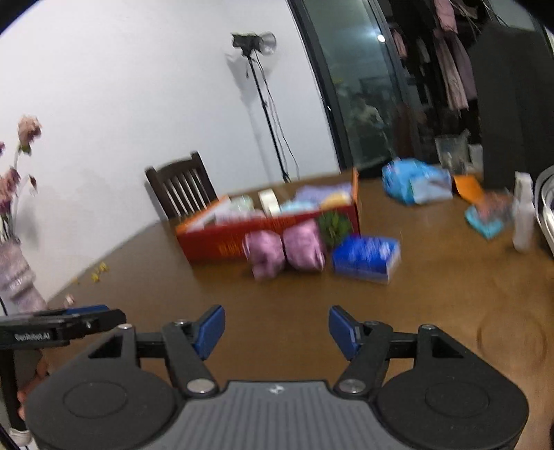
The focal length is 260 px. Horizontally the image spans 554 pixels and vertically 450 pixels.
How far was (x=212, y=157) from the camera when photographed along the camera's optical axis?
1.46m

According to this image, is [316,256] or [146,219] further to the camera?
[146,219]

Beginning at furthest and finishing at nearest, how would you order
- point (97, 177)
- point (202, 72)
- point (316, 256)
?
point (202, 72)
point (97, 177)
point (316, 256)

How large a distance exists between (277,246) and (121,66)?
1205 millimetres

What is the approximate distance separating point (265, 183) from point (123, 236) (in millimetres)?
1369

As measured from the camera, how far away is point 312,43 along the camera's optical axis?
1.48 meters

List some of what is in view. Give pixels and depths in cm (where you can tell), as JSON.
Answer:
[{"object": "teal packet", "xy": [488, 229], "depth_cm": 27.6}, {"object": "red cardboard box", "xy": [215, 242], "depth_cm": 43.5}, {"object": "blue tissue pack", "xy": [365, 256], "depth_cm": 29.2}, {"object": "white bottle", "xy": [523, 215]}, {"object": "light blue bag", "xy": [416, 182], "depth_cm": 42.3}]

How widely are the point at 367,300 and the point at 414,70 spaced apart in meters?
3.36

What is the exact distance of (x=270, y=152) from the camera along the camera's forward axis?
6.530 feet

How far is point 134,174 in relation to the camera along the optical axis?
95.2 cm

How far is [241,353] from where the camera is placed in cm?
24.2

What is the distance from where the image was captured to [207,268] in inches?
17.46

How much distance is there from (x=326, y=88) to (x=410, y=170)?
1605 millimetres

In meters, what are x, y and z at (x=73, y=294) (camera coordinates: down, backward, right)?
(0.123, -0.549, -0.573)

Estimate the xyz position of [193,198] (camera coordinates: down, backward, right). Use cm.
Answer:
(-25.9, -122.9, -42.1)

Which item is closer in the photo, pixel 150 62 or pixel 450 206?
pixel 450 206

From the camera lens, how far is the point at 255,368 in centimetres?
22.0

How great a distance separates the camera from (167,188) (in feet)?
3.46
